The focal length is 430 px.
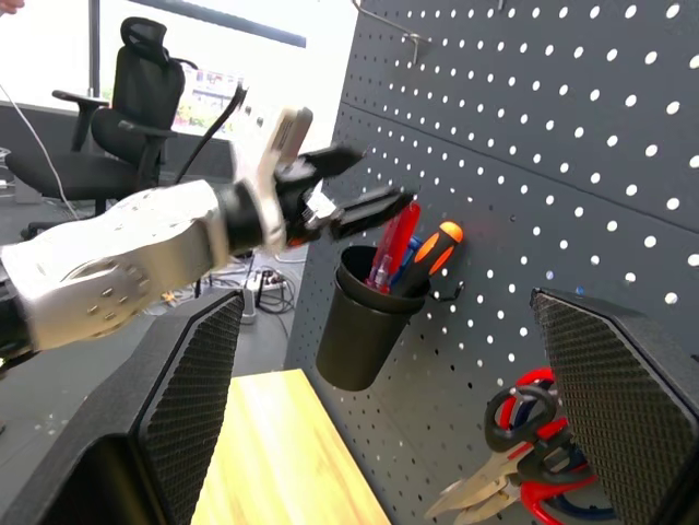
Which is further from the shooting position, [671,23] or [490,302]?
[490,302]

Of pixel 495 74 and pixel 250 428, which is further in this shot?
pixel 250 428

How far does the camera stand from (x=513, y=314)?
0.326m

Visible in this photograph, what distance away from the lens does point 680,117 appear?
8.96 inches

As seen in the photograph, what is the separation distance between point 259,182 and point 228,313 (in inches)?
7.74

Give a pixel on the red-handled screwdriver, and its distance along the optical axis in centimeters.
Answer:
[395,241], 36.0 centimeters

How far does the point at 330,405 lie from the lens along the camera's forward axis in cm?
65.2

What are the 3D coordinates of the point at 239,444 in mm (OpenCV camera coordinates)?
(-139, 238, 565)

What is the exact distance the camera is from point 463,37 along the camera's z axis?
1.239ft

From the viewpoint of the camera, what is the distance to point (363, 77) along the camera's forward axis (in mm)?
545

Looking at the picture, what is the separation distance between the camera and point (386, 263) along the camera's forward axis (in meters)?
0.370

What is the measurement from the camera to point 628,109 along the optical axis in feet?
0.825

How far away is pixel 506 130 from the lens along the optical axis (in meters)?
0.335

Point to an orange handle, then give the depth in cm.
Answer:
[436, 243], 36.6 cm

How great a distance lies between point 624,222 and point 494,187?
0.361ft

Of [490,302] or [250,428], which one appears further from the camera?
[250,428]

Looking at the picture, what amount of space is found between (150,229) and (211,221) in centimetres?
3.6

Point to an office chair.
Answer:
(143, 103)

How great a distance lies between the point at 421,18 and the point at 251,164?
0.917 ft

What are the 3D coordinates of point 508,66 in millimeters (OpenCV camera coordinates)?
(127, -154, 332)
